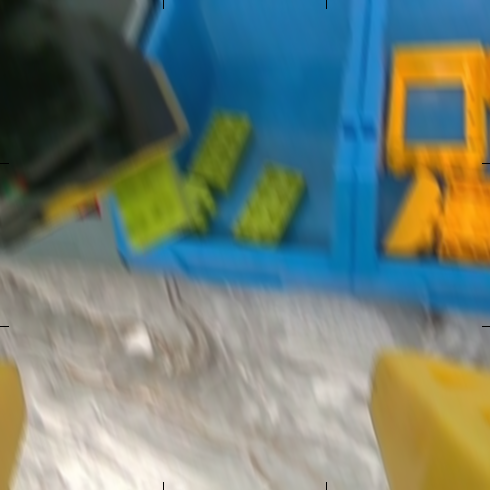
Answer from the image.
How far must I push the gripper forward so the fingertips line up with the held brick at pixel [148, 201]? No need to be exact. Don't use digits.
Fifteen centimetres
